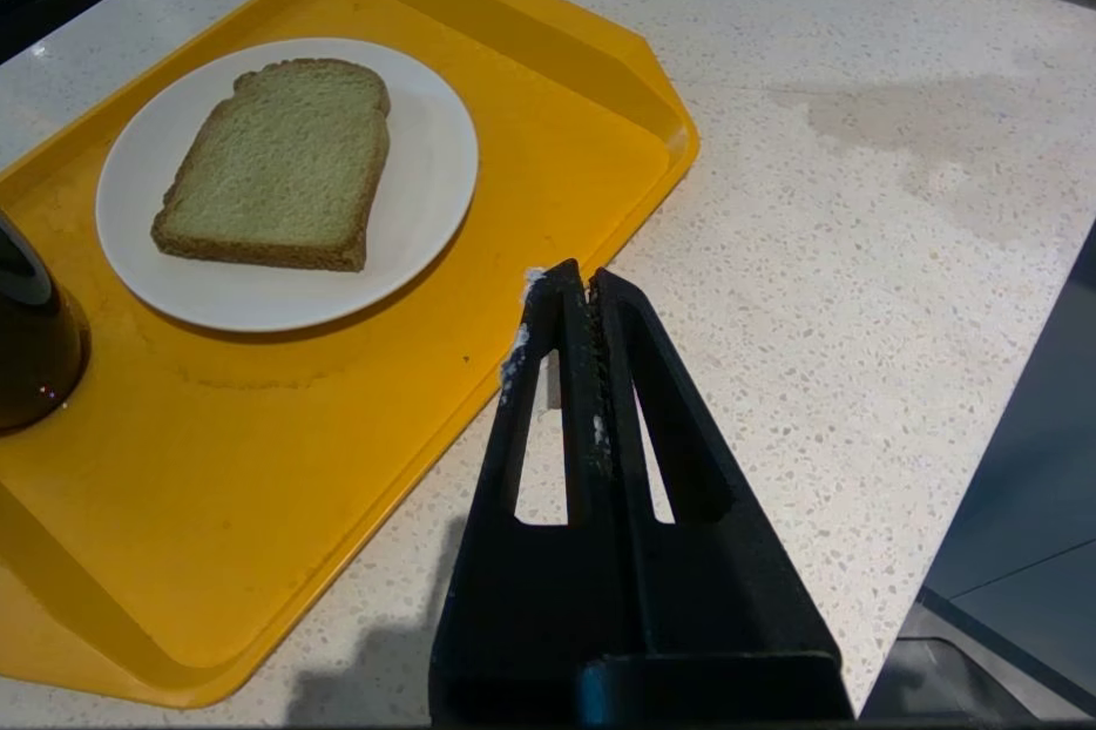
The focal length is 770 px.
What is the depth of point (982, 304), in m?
0.385
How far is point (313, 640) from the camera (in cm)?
30.4
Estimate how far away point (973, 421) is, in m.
0.351
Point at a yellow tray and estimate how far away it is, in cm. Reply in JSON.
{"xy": [124, 540], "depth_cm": 32.6}
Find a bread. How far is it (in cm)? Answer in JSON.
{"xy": [271, 191], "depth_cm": 38.9}
